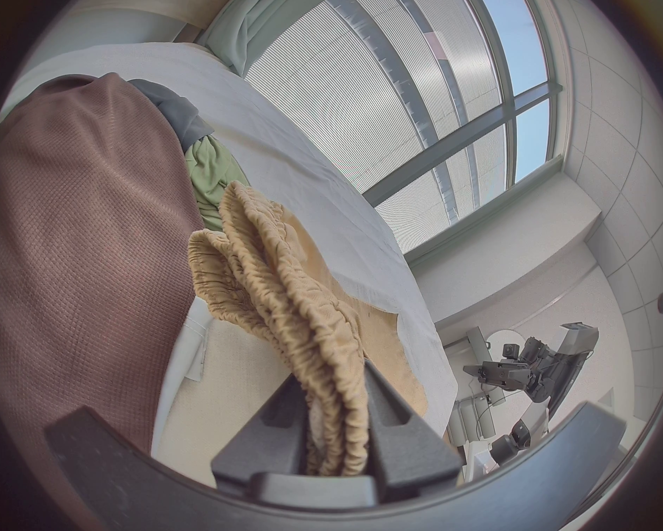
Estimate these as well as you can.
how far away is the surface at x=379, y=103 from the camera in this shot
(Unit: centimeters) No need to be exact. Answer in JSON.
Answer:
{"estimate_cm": 89}
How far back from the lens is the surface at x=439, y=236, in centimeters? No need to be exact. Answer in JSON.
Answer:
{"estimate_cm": 189}
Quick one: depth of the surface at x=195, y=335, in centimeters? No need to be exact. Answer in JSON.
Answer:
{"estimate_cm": 11}
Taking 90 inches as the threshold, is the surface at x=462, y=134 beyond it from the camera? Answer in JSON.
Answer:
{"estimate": false}
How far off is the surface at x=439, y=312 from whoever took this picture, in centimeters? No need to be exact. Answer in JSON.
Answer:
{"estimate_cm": 182}
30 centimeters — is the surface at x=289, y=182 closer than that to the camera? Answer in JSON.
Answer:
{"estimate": false}
